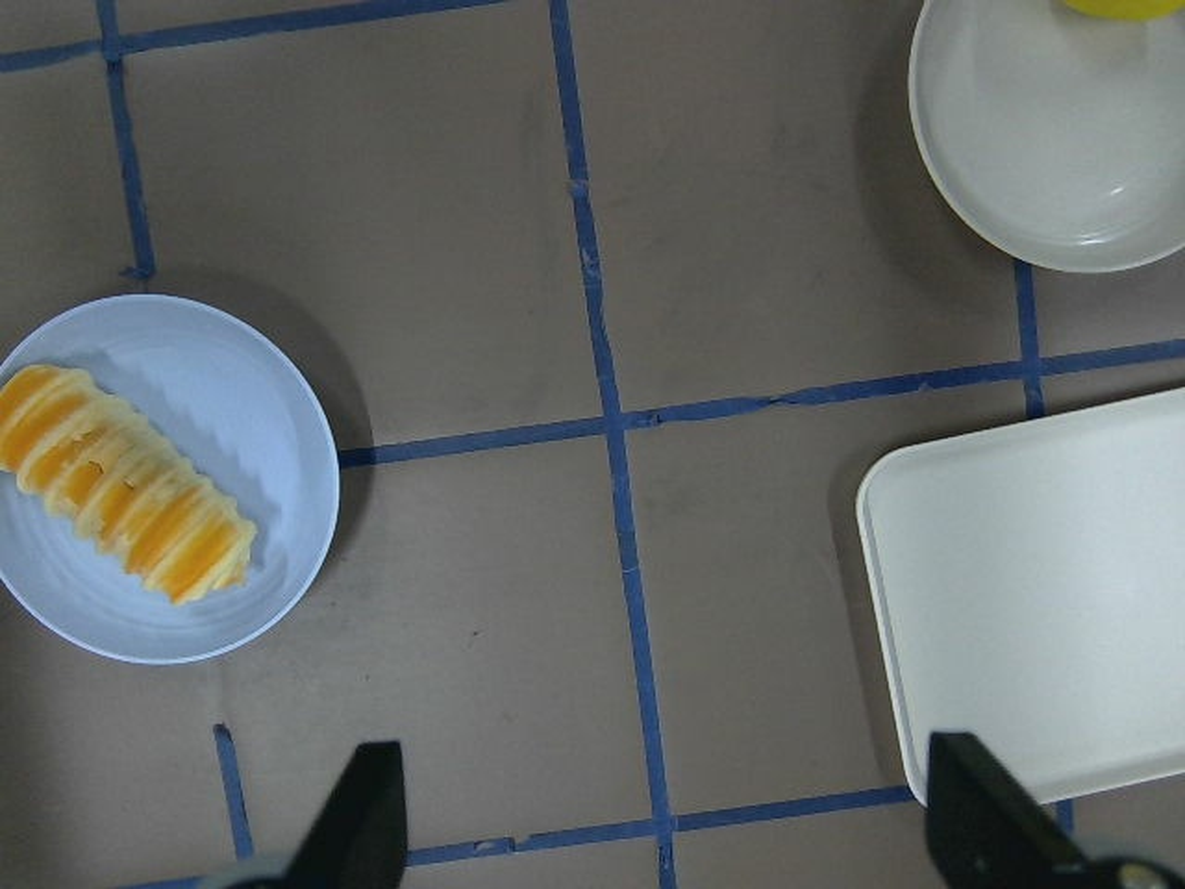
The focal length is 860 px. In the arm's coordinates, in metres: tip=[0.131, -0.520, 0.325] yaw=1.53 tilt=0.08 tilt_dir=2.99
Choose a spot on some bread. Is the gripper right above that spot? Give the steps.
Bread: pixel (80, 449)
Where the gripper would land: (614, 529)
Error right in the picture ~ -0.274 m
Error up in the picture ~ 0.055 m
Picture right, in the arm's axes = (cos(yaw), sin(yaw)) = (cos(1.53), sin(1.53)) = (0.041, 0.999)
Picture up, in the arm's axes = (-sin(yaw), cos(yaw)) = (-0.999, 0.041)
Move = error right * picture right + error up * picture up = -0.274 * (0.041, 0.999) + 0.055 * (-0.999, 0.041) = (-0.066, -0.271) m
New position = tip + move = (0.131, -0.520) + (-0.066, -0.271) = (0.065, -0.791) m
Length of the move = sqrt((-0.066)**2 + (-0.271)**2) = 0.279 m
Lined up (within 0.02 m)? 0.279 >= 0.02, so no
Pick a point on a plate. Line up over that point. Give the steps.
Plate: pixel (199, 371)
Where the gripper would land: (614, 529)
Error right in the picture ~ -0.229 m
Error up in the picture ~ 0.096 m
Picture right, in the arm's axes = (cos(yaw), sin(yaw)) = (cos(1.53), sin(1.53)) = (0.041, 0.999)
Picture up, in the arm's axes = (-sin(yaw), cos(yaw)) = (-0.999, 0.041)
Move = error right * picture right + error up * picture up = -0.229 * (0.041, 0.999) + 0.096 * (-0.999, 0.041) = (-0.105, -0.225) m
New position = tip + move = (0.131, -0.520) + (-0.105, -0.225) = (0.026, -0.745) m
Length of the move = sqrt((-0.105)**2 + (-0.225)**2) = 0.248 m
Lined up before the move (within 0.02 m)? 0.248 >= 0.02, so no
